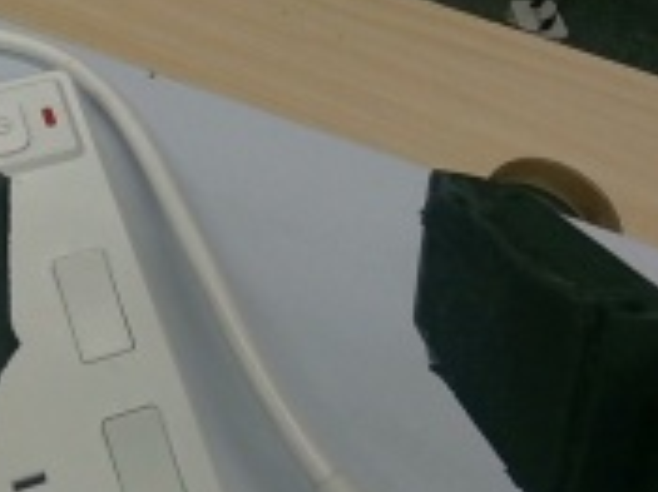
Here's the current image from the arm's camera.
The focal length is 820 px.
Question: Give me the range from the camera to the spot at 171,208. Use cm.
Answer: ~23.4 centimeters

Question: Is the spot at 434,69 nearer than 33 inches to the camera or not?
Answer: Yep

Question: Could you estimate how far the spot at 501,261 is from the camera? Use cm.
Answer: ~8.9 centimeters

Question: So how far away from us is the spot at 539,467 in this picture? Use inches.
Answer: ~3.3 inches

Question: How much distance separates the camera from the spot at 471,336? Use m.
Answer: ~0.096 meters

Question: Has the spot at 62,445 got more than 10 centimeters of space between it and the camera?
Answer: Yep

